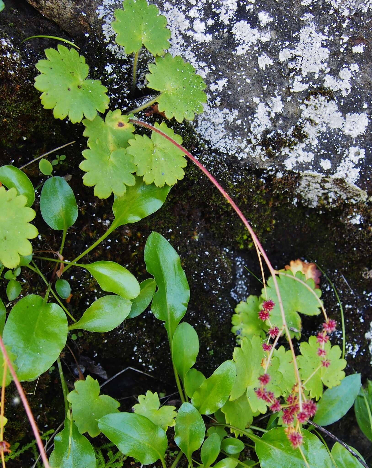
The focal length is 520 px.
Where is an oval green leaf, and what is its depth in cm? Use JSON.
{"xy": [166, 281], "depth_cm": 26.7}
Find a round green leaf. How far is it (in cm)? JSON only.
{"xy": [35, 335], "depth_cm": 24.0}
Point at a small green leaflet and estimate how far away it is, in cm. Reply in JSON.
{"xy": [69, 86], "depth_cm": 23.4}
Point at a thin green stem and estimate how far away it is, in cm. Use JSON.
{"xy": [63, 384], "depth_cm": 25.9}
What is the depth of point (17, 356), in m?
0.236
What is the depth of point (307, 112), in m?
0.267
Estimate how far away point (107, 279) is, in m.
0.253
